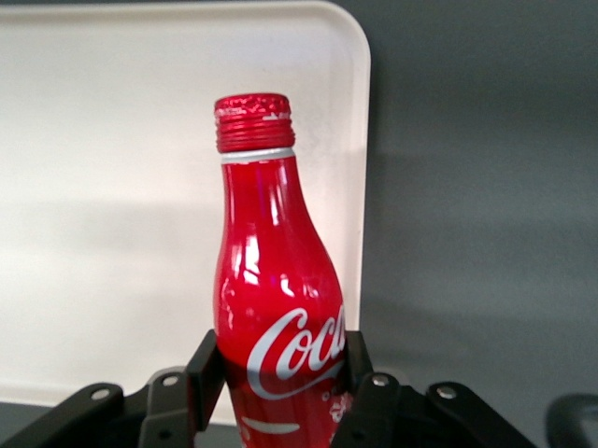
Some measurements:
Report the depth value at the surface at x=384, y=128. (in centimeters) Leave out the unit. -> 23.0
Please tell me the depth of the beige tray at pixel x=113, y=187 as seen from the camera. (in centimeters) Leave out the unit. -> 25.1
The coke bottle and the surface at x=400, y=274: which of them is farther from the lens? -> surface at x=400, y=274
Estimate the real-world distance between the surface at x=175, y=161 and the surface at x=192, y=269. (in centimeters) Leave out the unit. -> 7.5
